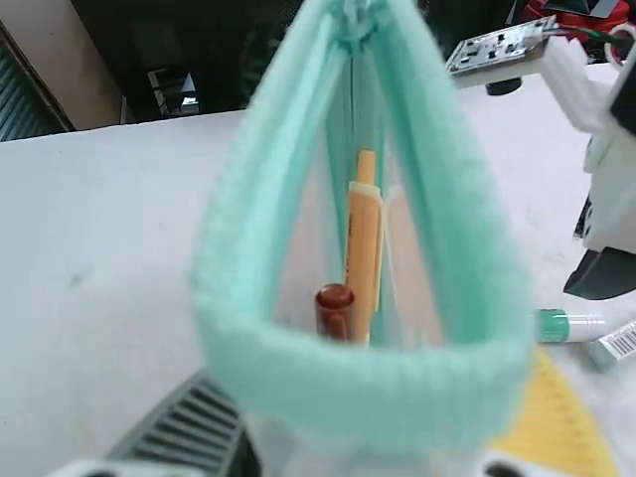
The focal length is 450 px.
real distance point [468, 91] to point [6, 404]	489 mm.
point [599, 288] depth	188 mm.
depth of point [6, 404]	263 mm.
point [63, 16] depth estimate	1027 mm.
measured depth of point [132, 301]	312 mm.
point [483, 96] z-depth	481 mm.
